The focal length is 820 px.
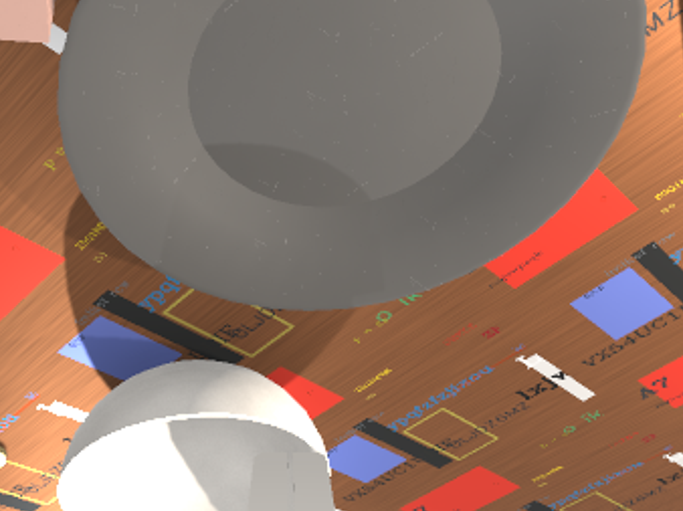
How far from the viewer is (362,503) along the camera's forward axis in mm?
541

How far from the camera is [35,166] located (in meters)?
0.302

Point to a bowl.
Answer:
(180, 459)

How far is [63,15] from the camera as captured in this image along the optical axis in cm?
26.1

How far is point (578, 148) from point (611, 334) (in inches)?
6.36

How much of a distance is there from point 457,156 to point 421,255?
4.6 cm

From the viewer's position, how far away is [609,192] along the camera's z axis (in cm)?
36.6

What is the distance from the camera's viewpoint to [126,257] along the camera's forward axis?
1.128ft

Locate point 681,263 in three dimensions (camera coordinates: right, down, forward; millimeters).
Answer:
(164, 4, 411)

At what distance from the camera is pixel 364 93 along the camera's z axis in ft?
0.984

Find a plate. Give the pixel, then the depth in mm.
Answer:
[352, 59], 288 mm

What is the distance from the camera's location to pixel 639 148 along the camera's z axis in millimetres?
350

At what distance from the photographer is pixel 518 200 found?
0.335 meters

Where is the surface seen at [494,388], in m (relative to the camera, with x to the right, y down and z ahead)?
(0.084, 0.074, 0.465)
